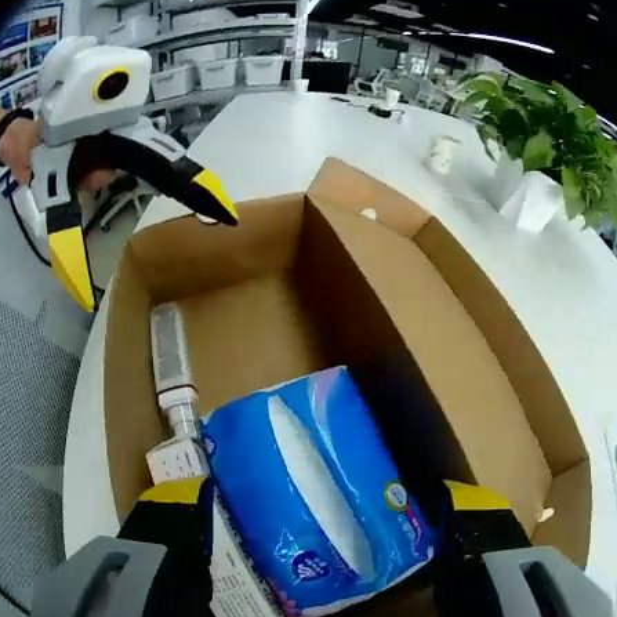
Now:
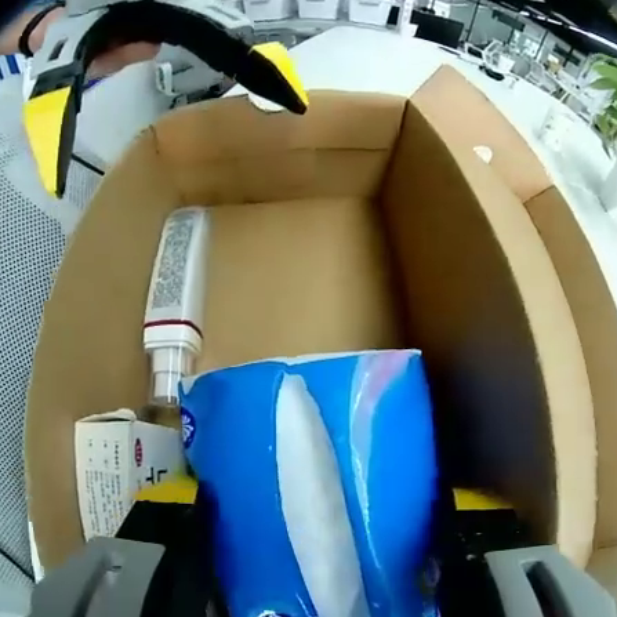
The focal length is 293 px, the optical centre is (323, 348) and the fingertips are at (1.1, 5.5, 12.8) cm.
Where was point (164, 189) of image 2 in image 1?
[145, 294]
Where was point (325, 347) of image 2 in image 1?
[286, 376]
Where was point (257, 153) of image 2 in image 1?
[205, 254]
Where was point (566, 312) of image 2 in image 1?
[458, 311]
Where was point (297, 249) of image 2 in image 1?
[248, 319]
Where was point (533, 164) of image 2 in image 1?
[412, 207]
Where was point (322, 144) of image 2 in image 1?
[250, 238]
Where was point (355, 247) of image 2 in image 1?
[288, 309]
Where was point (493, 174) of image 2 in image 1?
[381, 227]
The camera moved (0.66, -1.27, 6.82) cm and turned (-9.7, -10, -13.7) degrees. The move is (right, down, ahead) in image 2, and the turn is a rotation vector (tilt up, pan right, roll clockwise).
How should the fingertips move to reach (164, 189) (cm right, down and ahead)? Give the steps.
In image 1: (145, 294)
Lens distortion: noticeable, but triangulation still works here
Without the rotation = (145, 294) rotated by (9.7, 10, 13.7) degrees = (223, 213)
Shift in x = 223 − 164 = 59 px
Pixels from centre = 223 − 323 = -100 px
Depth = (focal length × move right − pixels from centre × move ahead) ÷ shift = (293 × 0.66 − (-100) × 6.82) ÷ 59 = (193.38 − (-682)) ÷ 59 = 875.38 ÷ 59 = 14.8 cm
Right of the camera ≈ -10.2 cm
Down from the camera ≈ -10.2 cm
From the fingertips = (right, down, depth) − fingertips = (-10.2, -10.2, 14.8) − (1.1, 5.5, 12.8) = (-11.3, -15.7, 2.0) cm
Is that point where the fingertips would close? no
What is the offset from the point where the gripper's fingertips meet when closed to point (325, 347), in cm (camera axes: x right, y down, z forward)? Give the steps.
In image 1: (286, 376)
Lens distortion: too large to triangulate
Depth ≈ 15.3 cm
Right of the camera = (x − centre x) × depth ÷ focal length = (325 − 323) × 15.3 ÷ 293 = 0.1 cm
Down from the camera = (y − centre y) × depth ÷ focal length = (347 − 348) × 15.3 ÷ 293 = -0.1 cm
From the fingertips = (right, down, depth) − fingertips = (0.1, -0.1, 15.3) − (1.1, 5.5, 12.8) = (-1.0, -5.6, 2.5) cm
Is that point where the fingertips would close? no
